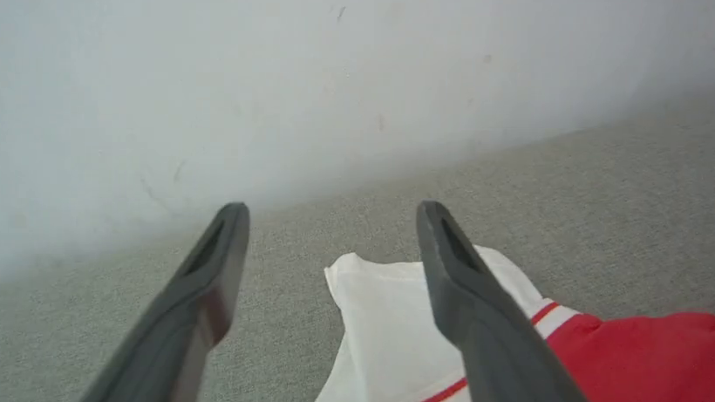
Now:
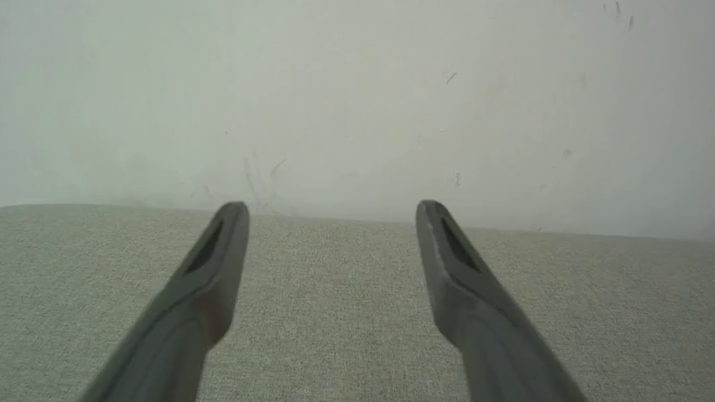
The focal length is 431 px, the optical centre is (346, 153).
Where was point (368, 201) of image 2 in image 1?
[294, 173]
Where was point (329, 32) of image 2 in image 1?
[177, 2]
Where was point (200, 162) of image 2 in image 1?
[87, 193]
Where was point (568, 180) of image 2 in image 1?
[494, 88]
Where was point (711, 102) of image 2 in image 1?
out of view
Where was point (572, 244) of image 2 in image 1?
[516, 175]
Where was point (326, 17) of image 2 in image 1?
out of view
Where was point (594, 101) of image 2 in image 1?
out of view
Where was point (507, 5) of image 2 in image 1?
out of view
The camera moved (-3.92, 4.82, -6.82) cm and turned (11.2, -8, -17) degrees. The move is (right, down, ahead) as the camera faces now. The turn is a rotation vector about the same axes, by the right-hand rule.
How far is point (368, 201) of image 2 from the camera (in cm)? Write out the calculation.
Same point in image 1: (294, 173)
Lens distortion: small
Without the rotation = (294, 173) rotated by (-11.2, 8, 17) degrees = (337, 250)
Disparity in y = 250 − 201 = 49 px
Pixels from centre = 250 − 153 = 97 px
Depth = (focal length × move down − pixels from centre × move ahead) ÷ disparity = (431 × 4.82 − 97 × (-6.82)) ÷ 49 = (2077.42 − (-661.54)) ÷ 49 = 2738.96 ÷ 49 = 55.9 cm
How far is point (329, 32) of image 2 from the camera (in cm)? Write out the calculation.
Same point in image 1: (177, 2)
Lens distortion: small
Without the rotation = (177, 2) rotated by (-11.2, 8, 17) degrees = (284, 64)
Disparity in x = 284 − 329 = -45 px
Pixels from centre = 284 − 346 = -62 px
Depth = (focal length × move right − pixels from centre × move ahead) ÷ disparity = (431 × (-3.92) − (-62) × (-6.82)) ÷ (-45) = (-1689.52 − 422.84) ÷ (-45) = -2112.36 ÷ (-45) = 46.9 cm
